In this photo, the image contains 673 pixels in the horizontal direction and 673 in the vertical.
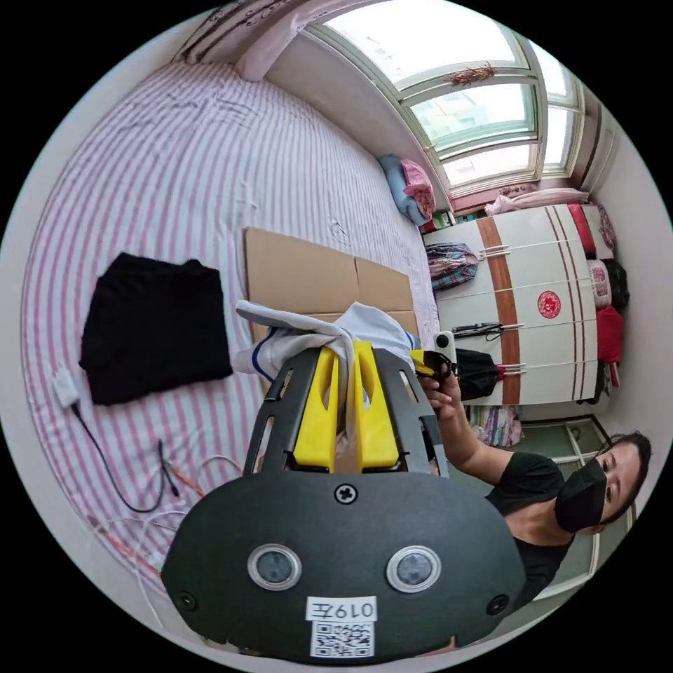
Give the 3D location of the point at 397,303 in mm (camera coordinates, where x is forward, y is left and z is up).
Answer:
(1332, -396, 260)

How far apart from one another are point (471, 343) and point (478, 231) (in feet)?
5.97

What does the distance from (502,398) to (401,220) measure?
117.47 inches

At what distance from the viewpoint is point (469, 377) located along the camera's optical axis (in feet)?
8.55

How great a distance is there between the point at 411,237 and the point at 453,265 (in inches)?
42.95

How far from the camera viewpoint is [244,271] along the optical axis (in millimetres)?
526

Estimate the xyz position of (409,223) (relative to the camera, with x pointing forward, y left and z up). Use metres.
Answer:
(1.942, -0.790, 1.334)

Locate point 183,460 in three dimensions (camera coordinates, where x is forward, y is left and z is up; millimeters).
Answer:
(307, 354, -269)

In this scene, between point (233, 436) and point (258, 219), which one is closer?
point (233, 436)

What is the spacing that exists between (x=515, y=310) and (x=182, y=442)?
3.58 meters

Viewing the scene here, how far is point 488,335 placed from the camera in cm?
252.2

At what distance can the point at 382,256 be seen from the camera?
128.6 centimetres

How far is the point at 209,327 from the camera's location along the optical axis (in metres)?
0.40

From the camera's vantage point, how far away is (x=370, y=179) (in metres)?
1.33

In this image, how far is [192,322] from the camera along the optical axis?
0.36 m

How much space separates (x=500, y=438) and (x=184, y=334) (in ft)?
13.82

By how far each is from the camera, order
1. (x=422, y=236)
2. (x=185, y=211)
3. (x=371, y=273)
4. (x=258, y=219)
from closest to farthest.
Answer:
(x=185, y=211), (x=258, y=219), (x=371, y=273), (x=422, y=236)

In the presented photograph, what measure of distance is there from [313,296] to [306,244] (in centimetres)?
21.9

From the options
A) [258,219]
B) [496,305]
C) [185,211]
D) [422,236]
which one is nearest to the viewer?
[185,211]

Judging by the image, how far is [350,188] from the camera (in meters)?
1.07

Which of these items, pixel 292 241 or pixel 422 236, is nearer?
pixel 292 241

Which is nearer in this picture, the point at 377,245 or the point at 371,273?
the point at 371,273

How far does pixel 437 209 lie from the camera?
2609 millimetres
